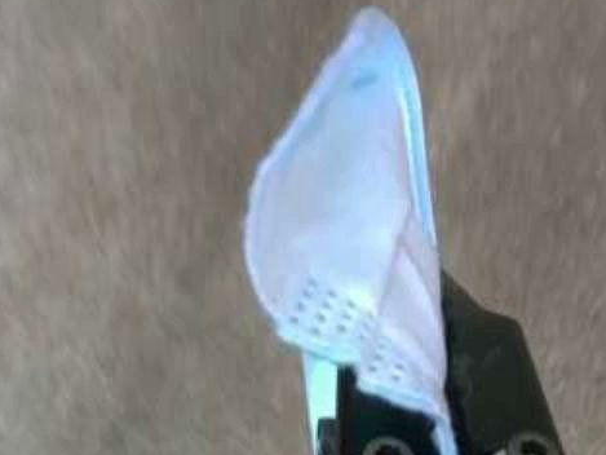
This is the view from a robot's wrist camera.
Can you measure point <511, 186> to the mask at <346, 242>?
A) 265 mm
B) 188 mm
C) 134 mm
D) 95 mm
B
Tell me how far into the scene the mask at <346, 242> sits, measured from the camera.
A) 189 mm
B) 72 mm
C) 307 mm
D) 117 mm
D
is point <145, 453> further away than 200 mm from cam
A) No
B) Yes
B
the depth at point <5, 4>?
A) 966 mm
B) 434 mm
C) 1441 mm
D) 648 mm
B
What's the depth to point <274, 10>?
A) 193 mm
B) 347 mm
B
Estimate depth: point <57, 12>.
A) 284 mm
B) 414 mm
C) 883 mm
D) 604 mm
B
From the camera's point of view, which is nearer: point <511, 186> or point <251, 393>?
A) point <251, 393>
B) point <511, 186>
B
